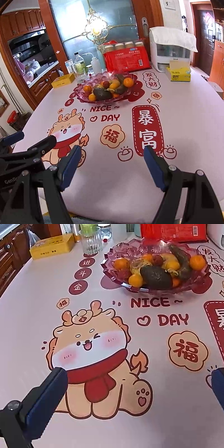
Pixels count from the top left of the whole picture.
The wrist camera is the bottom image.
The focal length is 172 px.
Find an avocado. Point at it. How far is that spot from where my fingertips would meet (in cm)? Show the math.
Where the fingertips would meet: at (137, 365), depth ≈ 13.1 cm
Avocado: at (156, 277), depth ≈ 36.9 cm
Forward = object depth - fingertip depth = 36.9 - 13.1 = 23.8 cm
Right of the fingertips ≈ 4.2 cm
Down from the fingertips ≈ -13.0 cm
Total distance = √(forward² + right² + down²) = √(23.8² + 4.2² + (-13.0)²) = 27.4 cm
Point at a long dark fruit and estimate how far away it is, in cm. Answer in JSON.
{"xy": [182, 261], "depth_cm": 42.7}
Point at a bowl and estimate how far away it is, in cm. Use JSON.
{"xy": [111, 266], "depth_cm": 41.3}
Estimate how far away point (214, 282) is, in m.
0.462
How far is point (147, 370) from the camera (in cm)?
29.8
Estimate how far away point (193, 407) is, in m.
0.249
